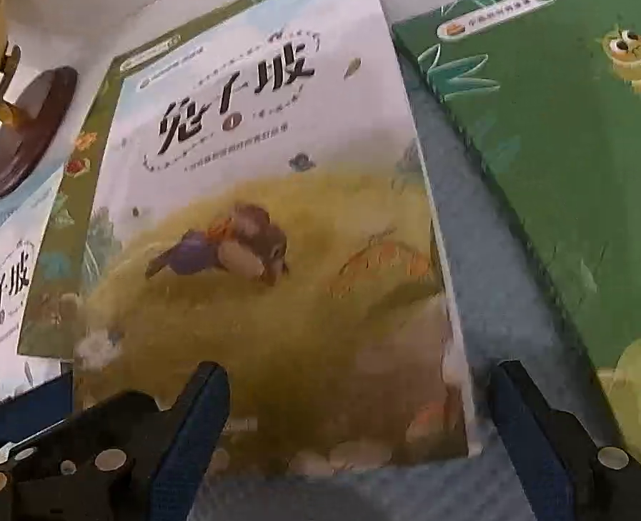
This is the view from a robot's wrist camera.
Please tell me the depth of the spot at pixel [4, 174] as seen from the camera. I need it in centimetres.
That's 32.0cm.
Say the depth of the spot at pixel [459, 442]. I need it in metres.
Estimated at 0.105m.
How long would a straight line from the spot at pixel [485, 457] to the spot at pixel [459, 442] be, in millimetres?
roughly 11mm
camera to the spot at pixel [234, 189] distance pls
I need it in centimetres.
The camera is 16.9cm from the spot at pixel [234, 189].
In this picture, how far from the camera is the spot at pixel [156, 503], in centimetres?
Approximately 6.9cm.
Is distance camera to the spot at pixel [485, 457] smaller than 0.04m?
No
